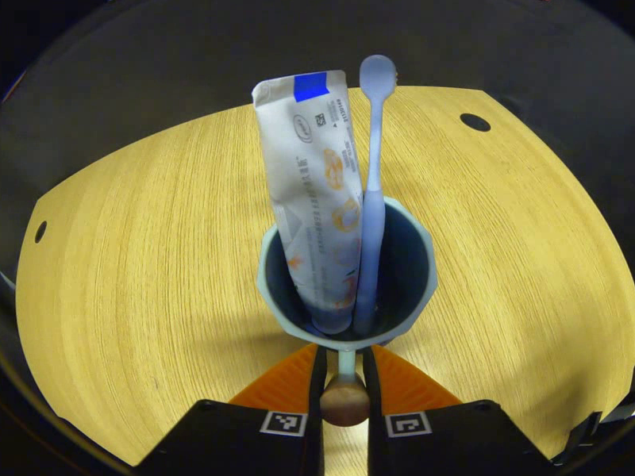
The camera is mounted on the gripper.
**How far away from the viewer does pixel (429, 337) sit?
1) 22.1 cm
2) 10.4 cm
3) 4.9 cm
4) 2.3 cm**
1)

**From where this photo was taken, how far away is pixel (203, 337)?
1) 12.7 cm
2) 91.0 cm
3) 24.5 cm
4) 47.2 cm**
3)

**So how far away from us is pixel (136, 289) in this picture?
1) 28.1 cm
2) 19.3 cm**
1)

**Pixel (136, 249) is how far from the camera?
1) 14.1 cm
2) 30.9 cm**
2)

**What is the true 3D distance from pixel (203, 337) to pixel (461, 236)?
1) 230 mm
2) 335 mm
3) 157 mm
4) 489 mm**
2)

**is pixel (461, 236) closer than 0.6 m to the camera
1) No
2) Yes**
2)

